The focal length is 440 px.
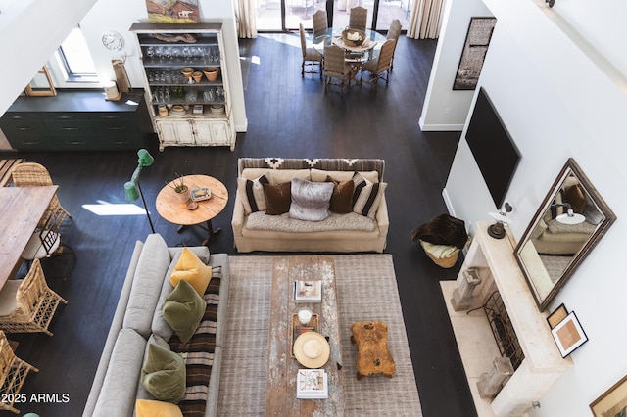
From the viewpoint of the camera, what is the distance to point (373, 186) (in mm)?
5445

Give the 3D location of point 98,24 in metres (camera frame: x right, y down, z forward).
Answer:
(-3.06, -2.61, 6.29)

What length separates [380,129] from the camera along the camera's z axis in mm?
7887

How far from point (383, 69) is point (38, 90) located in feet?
19.7

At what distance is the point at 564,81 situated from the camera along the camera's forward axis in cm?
284

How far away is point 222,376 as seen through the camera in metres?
4.61

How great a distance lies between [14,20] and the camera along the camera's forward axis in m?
3.15

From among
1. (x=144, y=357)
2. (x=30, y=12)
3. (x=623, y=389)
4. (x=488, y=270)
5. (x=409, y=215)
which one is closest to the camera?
(x=623, y=389)

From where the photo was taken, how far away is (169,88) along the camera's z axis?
689 centimetres

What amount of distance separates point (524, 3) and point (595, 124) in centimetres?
133

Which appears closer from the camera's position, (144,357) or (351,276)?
(144,357)

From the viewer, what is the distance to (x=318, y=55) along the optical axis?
899 cm

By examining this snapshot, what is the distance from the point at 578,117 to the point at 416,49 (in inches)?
320

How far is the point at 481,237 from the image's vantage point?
4.49 meters

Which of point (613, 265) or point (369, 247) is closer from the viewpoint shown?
point (613, 265)

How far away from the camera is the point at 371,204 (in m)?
5.51

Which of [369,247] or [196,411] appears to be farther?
[369,247]

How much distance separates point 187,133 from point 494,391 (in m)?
5.60

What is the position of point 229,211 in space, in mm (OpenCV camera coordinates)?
(-1193, 49, 6293)

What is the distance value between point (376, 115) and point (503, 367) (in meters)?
5.24

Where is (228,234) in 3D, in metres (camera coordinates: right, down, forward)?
(-1.15, 0.35, 6.02)

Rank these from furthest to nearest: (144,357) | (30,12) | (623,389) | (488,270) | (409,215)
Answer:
(409,215) > (488,270) > (144,357) > (30,12) > (623,389)

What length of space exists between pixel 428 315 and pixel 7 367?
433 centimetres
